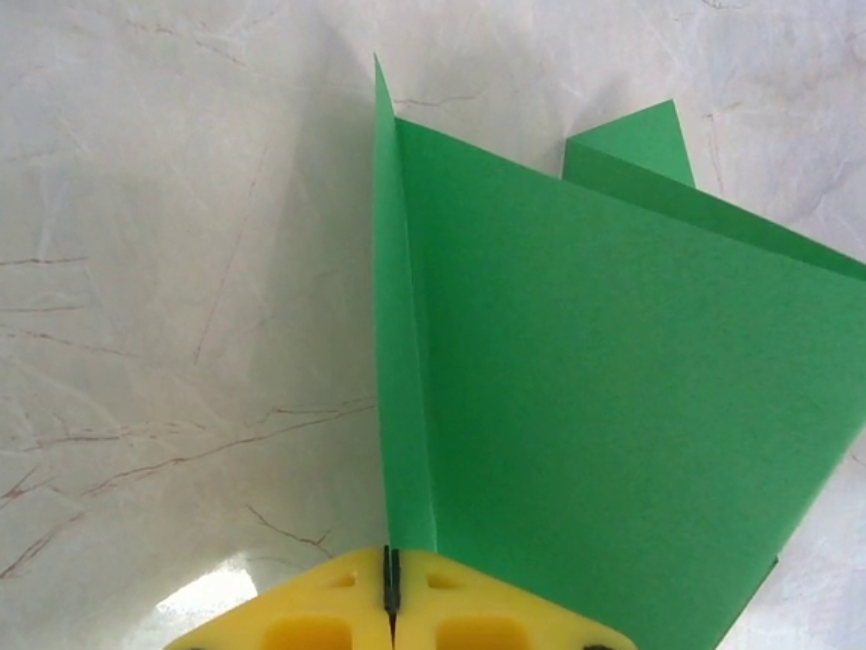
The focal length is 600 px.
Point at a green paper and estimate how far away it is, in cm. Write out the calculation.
Pixel: (630, 376)
Edge pixels: (376, 253), (818, 489)
Span in the image = √((818 - 376)² + (489 - 253)²) = 501 px
True span ≈ 8.0 cm
Depth = focal length · true span / span in the image = 600 · 8.0 / 501 = 9.6 cm
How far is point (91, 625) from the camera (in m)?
0.092
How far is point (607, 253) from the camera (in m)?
0.094
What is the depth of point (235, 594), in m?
0.103
